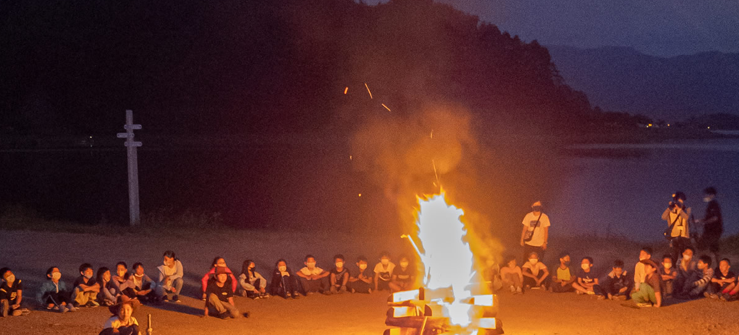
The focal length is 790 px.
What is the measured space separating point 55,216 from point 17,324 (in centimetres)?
1988

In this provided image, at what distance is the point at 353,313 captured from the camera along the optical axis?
1142cm

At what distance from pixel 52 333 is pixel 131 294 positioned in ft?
6.17

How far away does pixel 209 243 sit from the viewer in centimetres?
1780

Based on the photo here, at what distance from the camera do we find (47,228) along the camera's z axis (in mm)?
20303

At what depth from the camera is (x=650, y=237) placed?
2241 centimetres

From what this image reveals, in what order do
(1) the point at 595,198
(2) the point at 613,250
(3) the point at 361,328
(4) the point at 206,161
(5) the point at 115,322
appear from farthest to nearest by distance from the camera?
1. (4) the point at 206,161
2. (1) the point at 595,198
3. (2) the point at 613,250
4. (3) the point at 361,328
5. (5) the point at 115,322

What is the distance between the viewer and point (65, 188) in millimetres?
42393

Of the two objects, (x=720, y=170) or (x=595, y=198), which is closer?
(x=595, y=198)

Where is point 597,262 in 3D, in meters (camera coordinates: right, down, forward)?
(4.54, 1.90, 15.30)

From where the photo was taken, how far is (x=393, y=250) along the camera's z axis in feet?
57.6

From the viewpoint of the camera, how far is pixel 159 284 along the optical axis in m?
12.0

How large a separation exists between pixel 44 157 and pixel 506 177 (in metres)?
41.0

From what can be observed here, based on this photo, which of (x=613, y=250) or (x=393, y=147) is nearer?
(x=613, y=250)

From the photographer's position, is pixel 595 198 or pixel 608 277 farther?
pixel 595 198

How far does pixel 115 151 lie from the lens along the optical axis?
8071 cm

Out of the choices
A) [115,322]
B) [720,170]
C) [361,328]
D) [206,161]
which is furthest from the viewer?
[206,161]

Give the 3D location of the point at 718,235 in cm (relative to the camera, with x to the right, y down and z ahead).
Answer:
(594, 116, 1289)

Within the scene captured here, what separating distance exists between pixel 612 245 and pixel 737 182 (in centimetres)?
3169

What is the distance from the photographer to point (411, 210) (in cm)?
3295

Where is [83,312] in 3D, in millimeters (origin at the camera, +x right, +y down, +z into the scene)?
(-3826, 1955, 11093)

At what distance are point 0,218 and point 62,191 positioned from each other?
19.3 meters

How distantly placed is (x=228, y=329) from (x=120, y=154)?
68469 mm
